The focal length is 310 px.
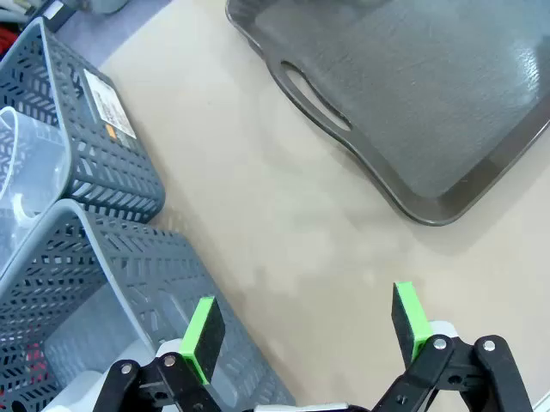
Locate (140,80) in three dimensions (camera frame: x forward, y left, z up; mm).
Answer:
(306, 153, 147)

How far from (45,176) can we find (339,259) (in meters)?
0.27

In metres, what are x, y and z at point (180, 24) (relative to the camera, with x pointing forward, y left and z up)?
(0.303, 0.112, 0.214)

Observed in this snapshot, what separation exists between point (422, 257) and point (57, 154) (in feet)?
1.10

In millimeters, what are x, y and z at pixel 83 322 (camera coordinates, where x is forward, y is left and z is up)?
(284, 214, -124)

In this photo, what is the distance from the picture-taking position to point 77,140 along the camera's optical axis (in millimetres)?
173

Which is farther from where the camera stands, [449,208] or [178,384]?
[449,208]

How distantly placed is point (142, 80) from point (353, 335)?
13.09 inches

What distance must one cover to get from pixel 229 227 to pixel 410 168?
15.7 cm

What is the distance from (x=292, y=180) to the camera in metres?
0.26

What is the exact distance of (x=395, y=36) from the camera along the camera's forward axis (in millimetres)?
241

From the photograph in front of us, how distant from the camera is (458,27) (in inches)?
8.91

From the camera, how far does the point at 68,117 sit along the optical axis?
17.2 cm

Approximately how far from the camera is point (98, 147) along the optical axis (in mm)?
200

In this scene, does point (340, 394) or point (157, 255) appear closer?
point (157, 255)

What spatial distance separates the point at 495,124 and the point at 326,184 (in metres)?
0.16

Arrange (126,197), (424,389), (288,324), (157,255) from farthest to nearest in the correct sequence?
(288,324)
(126,197)
(157,255)
(424,389)

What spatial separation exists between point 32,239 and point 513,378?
0.815ft

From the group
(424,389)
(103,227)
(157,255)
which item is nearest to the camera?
(424,389)

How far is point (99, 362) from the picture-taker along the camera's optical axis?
275 millimetres

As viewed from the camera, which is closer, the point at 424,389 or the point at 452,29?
the point at 424,389

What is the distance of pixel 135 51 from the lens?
1.034 feet

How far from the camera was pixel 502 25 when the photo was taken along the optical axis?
0.21 metres
